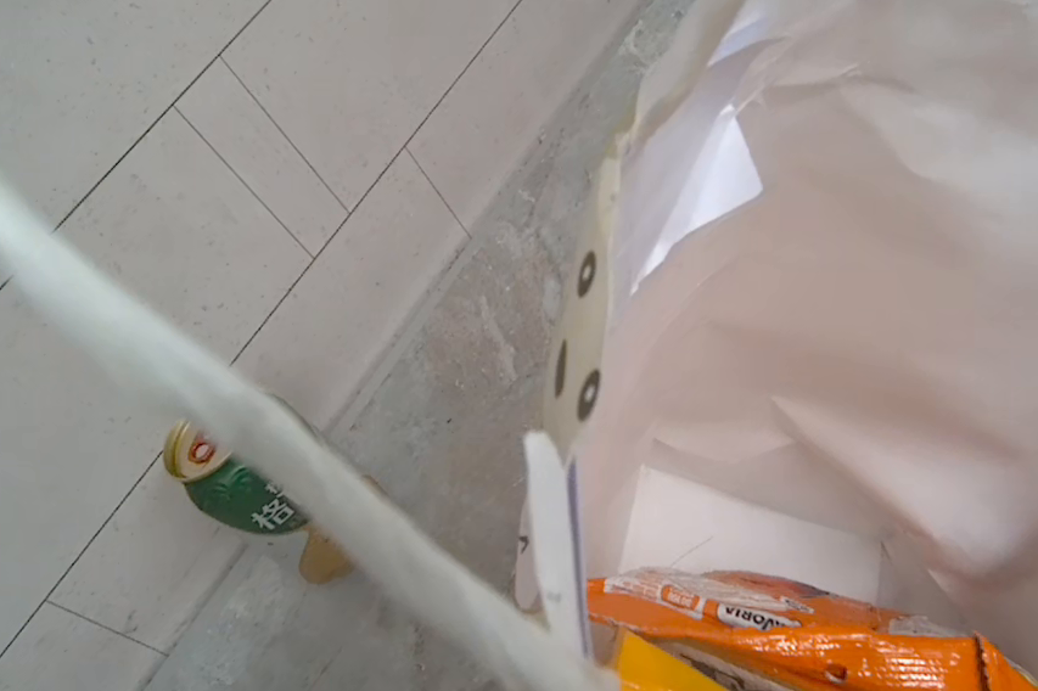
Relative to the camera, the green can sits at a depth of 43.3 cm.
